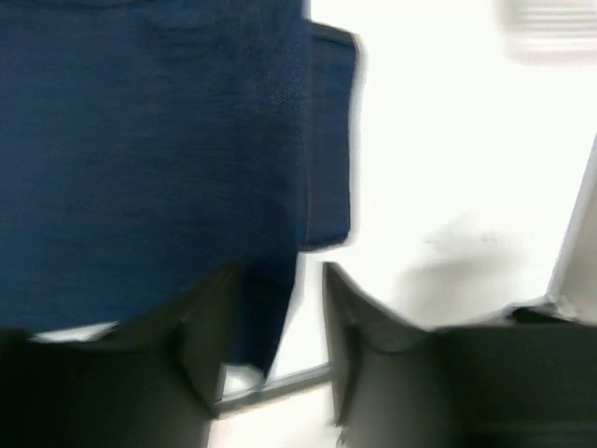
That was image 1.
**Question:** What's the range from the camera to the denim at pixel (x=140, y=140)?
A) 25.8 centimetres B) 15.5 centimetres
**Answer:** A

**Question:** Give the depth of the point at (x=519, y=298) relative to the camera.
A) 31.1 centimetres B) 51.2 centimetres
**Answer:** B

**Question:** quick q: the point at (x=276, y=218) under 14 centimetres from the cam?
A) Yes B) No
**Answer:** B

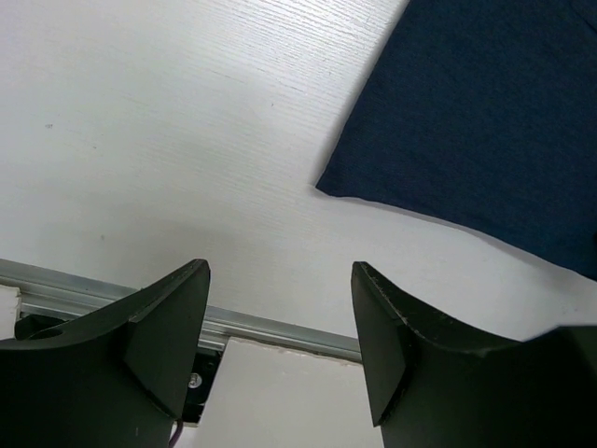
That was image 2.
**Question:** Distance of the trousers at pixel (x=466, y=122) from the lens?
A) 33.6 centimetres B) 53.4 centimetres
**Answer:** A

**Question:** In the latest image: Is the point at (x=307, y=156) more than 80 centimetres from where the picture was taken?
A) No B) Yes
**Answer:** A

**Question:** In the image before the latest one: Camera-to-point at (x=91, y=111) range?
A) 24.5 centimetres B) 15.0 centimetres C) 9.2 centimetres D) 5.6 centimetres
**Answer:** A

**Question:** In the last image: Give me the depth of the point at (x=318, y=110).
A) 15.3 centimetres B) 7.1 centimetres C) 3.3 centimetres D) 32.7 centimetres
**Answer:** D

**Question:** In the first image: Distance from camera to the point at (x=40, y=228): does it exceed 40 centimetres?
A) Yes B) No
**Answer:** B

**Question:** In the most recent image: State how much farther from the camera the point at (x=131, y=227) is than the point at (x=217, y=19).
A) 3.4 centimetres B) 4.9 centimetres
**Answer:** B

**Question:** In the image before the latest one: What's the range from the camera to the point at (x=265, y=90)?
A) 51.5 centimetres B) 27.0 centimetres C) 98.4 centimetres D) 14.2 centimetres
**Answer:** B

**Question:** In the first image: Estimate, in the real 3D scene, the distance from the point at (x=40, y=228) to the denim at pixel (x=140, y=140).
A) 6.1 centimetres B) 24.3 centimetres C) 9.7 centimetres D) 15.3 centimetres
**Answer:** C

